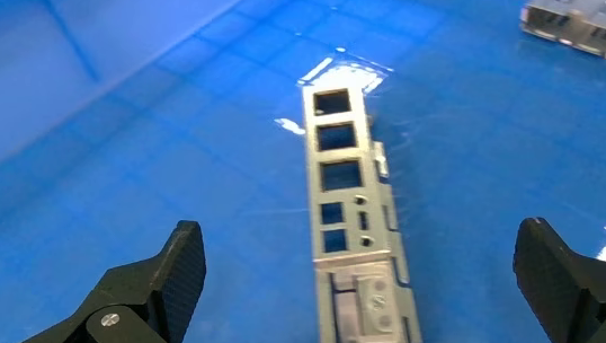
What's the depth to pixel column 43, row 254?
215 millimeters
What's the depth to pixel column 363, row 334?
144 millimeters
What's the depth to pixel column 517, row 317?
164 millimeters
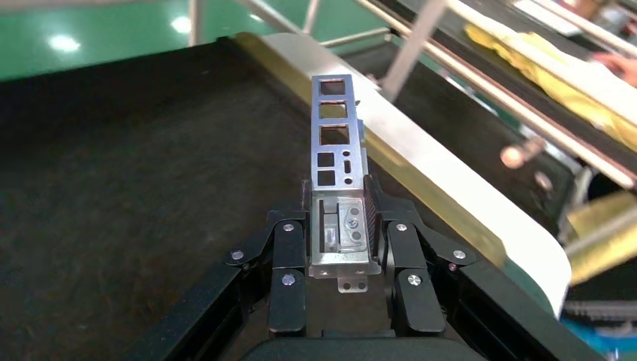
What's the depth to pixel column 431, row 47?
845 millimeters
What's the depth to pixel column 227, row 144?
335 millimeters
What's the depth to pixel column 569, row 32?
1205 millimeters
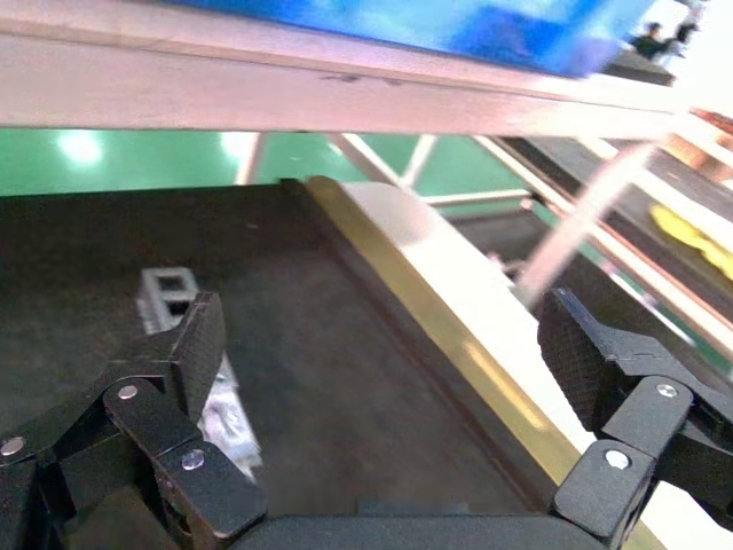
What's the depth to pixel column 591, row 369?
126 millimeters
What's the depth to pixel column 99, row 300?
276 millimeters
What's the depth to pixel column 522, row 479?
307 millimeters
